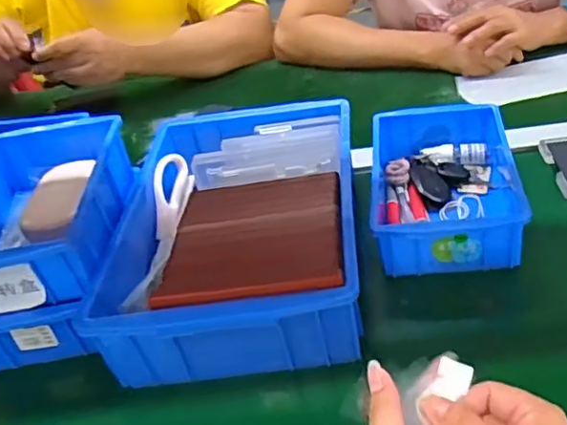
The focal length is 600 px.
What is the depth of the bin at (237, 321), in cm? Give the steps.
Endpoints: (219, 112), (219, 378)
Actual size ≈ 24.6 cm
Apparent size = 378 - 112 = 266 px
Distance = focal length * actual size / apparent size = 600 * 24.6 / 266 = 55.5 cm
